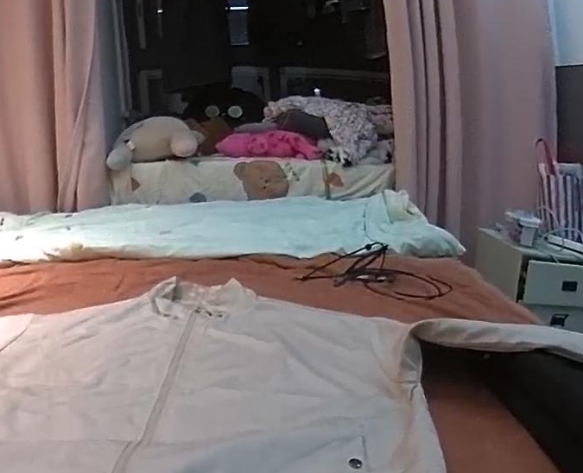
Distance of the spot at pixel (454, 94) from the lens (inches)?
roughly 77.1 in
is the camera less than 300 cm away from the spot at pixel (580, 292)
yep
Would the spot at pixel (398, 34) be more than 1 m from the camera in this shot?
yep
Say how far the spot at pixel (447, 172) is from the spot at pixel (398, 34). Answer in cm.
roughly 54.7 cm
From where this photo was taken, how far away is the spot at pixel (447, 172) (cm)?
roughly 202.4 cm
